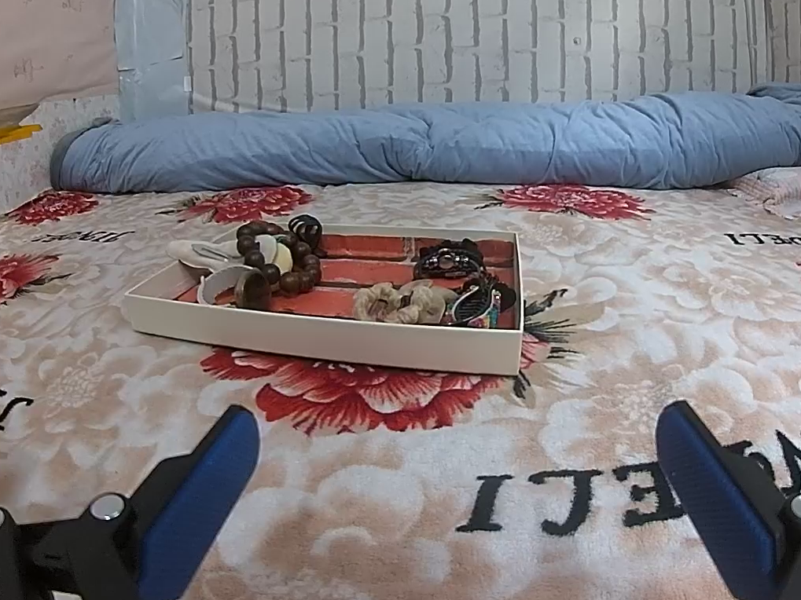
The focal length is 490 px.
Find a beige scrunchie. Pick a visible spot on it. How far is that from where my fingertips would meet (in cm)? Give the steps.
Where the fingertips would meet: at (459, 396), depth ≈ 12.9 cm
Beige scrunchie: at (420, 302), depth ≈ 36.0 cm
Ahead = object depth − fingertip depth = 36.0 − 12.9 = 23.1 cm
Right of the fingertips ≈ -2.7 cm
Down from the fingertips ≈ -0.7 cm
Straight-line distance = √(ahead² + right² + down²) = √(23.1² + (-2.7)² + (-0.7)²) = 23.3 cm
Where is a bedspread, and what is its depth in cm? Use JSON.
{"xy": [468, 572], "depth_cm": 16.9}
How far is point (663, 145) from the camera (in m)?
0.890
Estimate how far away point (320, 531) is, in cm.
18.8
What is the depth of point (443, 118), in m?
0.983
